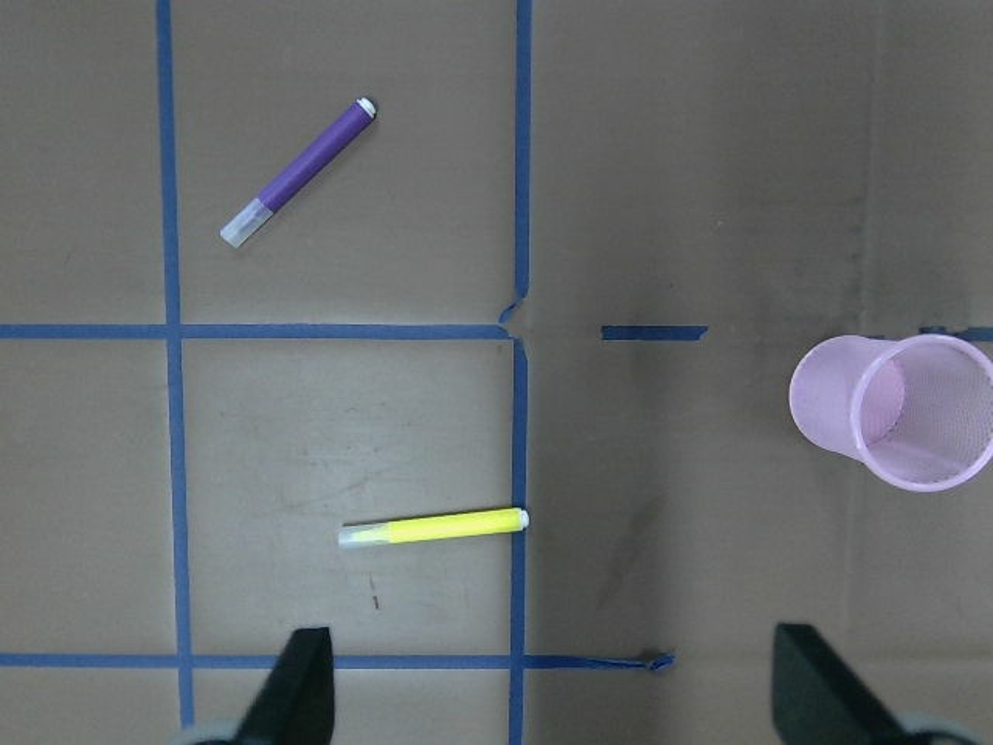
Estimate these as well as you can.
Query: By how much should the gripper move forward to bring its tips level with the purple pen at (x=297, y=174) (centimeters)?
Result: 33.7 centimeters more.
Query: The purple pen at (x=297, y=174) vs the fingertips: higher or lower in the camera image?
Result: The purple pen at (x=297, y=174) is higher in the camera image.
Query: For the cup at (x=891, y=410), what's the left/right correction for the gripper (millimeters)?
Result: Close to 261 millimeters right.
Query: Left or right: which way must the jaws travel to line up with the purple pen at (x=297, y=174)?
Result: The purple pen at (x=297, y=174)? left.
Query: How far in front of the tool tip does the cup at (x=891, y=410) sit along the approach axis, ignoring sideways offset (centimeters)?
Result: Around 34.2 centimeters forward.
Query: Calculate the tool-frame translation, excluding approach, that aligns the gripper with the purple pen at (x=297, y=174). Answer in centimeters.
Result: It's 14.8 centimeters left and 15.7 centimeters up.
